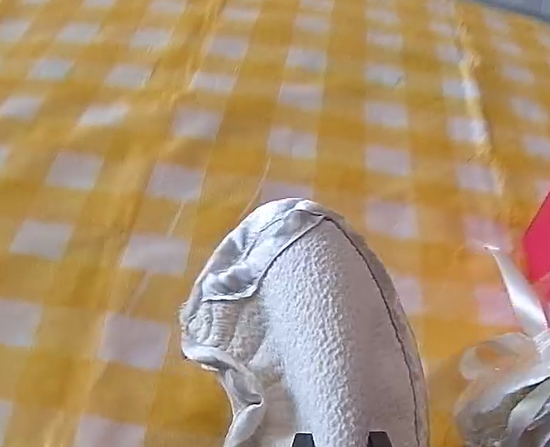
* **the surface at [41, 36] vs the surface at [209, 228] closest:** surface at [209, 228]
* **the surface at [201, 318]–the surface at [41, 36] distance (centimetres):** 38.6
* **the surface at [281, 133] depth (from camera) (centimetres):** 40.0
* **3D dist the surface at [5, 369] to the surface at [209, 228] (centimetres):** 13.2
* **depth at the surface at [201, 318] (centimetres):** 16.9
